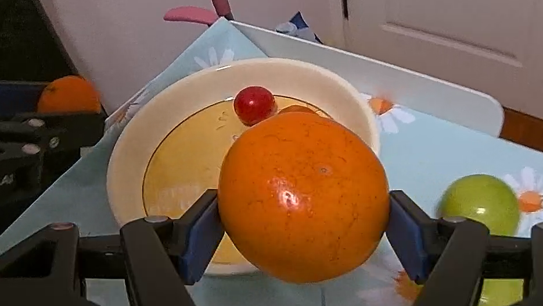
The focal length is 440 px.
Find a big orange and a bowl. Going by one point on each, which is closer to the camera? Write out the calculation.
Big orange: at (303, 193), depth ≈ 11.4 cm
Bowl: at (180, 135), depth ≈ 36.0 cm
Comparison: 11.4 < 36.0
Answer: big orange
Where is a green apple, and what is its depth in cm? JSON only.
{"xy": [484, 198], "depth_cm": 23.0}
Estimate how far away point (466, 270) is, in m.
0.072
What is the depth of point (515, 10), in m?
1.116
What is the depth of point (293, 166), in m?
0.118
